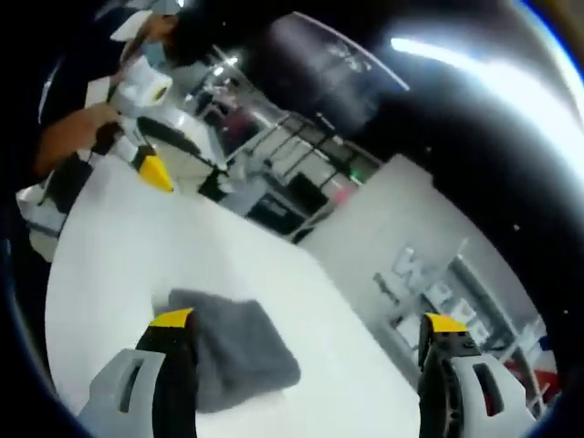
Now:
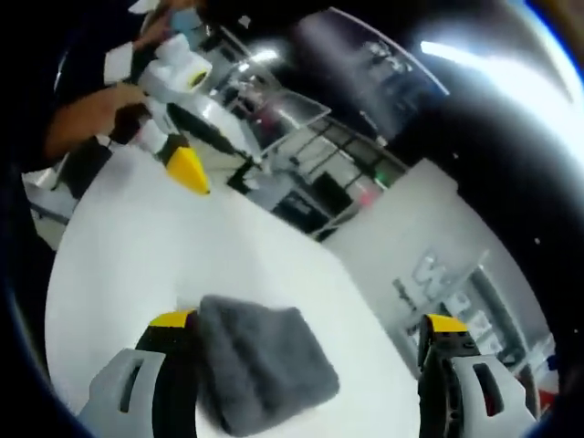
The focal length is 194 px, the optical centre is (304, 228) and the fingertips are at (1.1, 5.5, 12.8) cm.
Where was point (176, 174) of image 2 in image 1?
[147, 178]
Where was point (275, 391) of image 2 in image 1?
[233, 371]
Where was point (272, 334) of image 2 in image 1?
[232, 322]
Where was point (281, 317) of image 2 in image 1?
[242, 307]
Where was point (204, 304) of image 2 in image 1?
[172, 297]
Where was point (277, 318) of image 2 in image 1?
[238, 309]
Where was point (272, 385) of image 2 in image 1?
[230, 366]
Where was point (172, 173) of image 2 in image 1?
[144, 178]
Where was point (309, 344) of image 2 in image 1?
[268, 332]
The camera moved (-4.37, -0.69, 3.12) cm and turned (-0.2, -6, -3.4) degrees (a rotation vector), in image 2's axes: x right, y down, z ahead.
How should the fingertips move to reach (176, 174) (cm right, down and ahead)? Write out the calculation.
In image 1: (147, 178)
Lens distortion: too large to triangulate
Estimated depth ≈ 14.3 cm
Right of the camera ≈ -11.6 cm
Down from the camera ≈ -4.8 cm
Offset = (right, down, depth) - fingertips = (-11.6, -4.8, 14.3) - (1.1, 5.5, 12.8) = (-12.7, -10.3, 1.5) cm
Would closing now pinch that exact spot? no
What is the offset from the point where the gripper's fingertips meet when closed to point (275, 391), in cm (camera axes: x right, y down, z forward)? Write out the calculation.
In image 1: (233, 371)
Lens distortion: too large to triangulate
Estimated depth ≈ 14.7 cm
Right of the camera ≈ -3.1 cm
Down from the camera ≈ 17.2 cm
Offset = (right, down, depth) - fingertips = (-3.1, 17.2, 14.7) - (1.1, 5.5, 12.8) = (-4.2, 11.7, 1.9) cm
Would closing now pinch that exact spot? no
